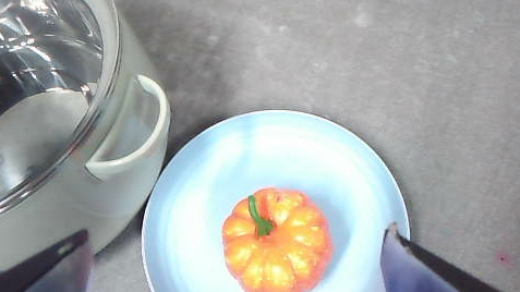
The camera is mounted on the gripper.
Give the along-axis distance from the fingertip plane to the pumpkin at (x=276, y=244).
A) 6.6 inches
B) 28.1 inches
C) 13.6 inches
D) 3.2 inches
A) 6.6 inches
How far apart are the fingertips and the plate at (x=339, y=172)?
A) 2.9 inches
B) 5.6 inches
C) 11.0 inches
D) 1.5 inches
C) 11.0 inches
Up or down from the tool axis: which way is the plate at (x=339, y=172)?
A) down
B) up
A) down
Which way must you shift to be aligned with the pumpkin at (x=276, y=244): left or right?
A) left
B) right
B) right
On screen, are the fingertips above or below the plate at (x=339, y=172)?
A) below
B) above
A) below
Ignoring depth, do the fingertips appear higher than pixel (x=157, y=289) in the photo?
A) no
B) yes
B) yes
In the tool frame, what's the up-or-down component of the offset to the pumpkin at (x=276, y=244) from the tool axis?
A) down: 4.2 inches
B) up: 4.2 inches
A) down: 4.2 inches
